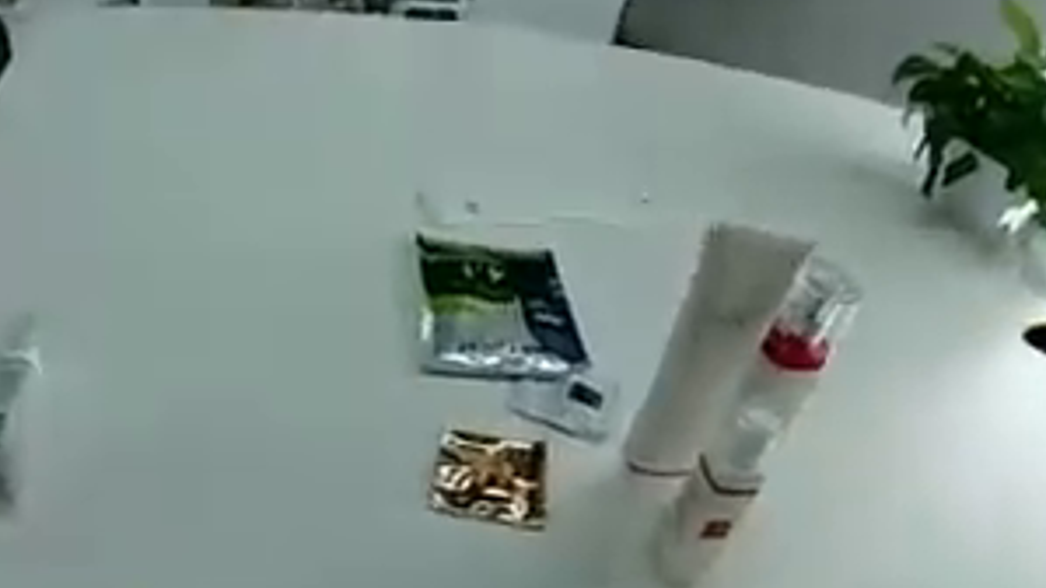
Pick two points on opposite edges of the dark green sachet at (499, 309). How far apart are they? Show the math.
Physical size ≈ 10.9 cm
Endpoints: (426, 303), (572, 315)
Size in pixels = √((572 - 426)² + (315 - 303)²) = 146 px
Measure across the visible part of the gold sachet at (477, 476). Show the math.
Physical size ≈ 6.2 cm
Endpoints: (436, 470), (543, 487)
Size in pixels = √((543 - 436)² + (487 - 470)²) = 108 px
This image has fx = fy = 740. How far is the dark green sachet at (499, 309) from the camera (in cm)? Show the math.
Distance from the camera = focal length · physical size / size in pixels = 740 · 10.9 / 146 = 55.2 cm
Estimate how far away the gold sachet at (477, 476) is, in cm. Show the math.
Distance from the camera = focal length · physical size / size in pixels = 740 · 6.2 / 108 = 42.5 cm
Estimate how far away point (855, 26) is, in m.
2.833
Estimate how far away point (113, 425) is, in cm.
33.9
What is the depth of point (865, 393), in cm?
60.6
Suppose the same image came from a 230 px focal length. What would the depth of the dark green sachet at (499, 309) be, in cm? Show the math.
Distance from the camera = focal length · physical size / size in pixels = 230 · 10.9 / 146 = 17.2 cm
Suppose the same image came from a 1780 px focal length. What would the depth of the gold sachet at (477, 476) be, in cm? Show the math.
Distance from the camera = focal length · physical size / size in pixels = 1780 · 6.2 / 108 = 102.2 cm
